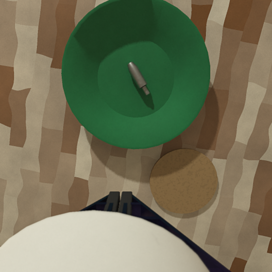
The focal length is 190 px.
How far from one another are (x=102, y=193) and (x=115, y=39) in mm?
187

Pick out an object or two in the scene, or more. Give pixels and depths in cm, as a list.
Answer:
- coaster (183, 180): 23.4 cm
- plate (157, 59): 21.4 cm
- plug (138, 77): 20.5 cm

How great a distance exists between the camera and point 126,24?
0.20 meters

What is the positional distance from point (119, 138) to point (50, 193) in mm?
120

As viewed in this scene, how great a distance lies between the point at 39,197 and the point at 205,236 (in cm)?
22.5

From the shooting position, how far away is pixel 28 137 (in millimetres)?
230

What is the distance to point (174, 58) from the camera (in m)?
0.21

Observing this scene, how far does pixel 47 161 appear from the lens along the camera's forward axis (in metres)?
0.23

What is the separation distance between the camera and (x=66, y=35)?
0.21 metres

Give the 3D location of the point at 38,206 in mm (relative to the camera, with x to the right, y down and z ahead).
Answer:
(-127, 92, 243)

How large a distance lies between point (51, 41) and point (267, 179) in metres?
0.31

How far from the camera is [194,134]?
0.755 ft

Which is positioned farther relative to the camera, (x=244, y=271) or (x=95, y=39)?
(x=244, y=271)

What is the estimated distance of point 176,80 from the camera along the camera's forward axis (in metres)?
0.22

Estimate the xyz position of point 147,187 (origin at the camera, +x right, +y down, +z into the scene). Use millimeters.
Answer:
(15, 67, 240)

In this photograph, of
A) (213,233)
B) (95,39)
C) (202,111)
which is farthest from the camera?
(213,233)

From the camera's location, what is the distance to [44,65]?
0.716ft

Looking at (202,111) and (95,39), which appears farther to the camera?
(202,111)
